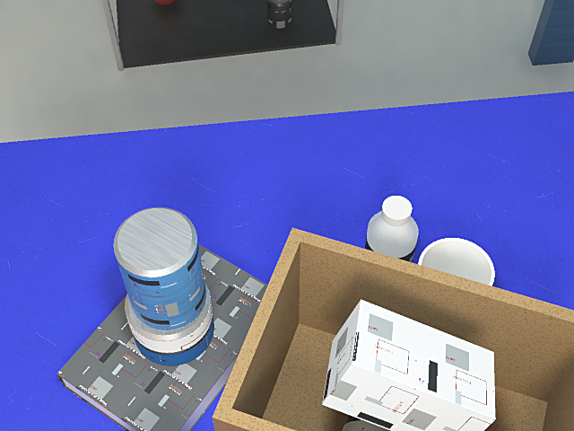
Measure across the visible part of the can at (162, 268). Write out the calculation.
Physical size: about 7.0 cm
Edges: (122, 276), (200, 261)
Apparent size = sqrt((200 - 122)^2 + (276 - 261)^2) = 79 px
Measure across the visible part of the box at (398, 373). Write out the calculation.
Physical size: about 14.7 cm
Edges: (331, 348), (494, 410)
Apparent size = sqrt((494 - 331)^2 + (410 - 348)^2) = 174 px
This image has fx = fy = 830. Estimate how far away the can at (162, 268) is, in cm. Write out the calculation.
Distance from the camera = focal length * physical size / apparent size = 830 * 7.0 / 79 = 73.5 cm
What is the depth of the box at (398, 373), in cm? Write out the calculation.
Distance from the camera = focal length * physical size / apparent size = 830 * 14.7 / 174 = 70.1 cm
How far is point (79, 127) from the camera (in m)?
2.141
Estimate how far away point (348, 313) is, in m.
0.867
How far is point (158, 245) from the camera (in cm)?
73.3
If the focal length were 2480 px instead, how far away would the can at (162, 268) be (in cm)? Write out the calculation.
Distance from the camera = focal length * physical size / apparent size = 2480 * 7.0 / 79 = 219.7 cm
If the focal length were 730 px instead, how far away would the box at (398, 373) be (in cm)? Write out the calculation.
Distance from the camera = focal length * physical size / apparent size = 730 * 14.7 / 174 = 61.7 cm
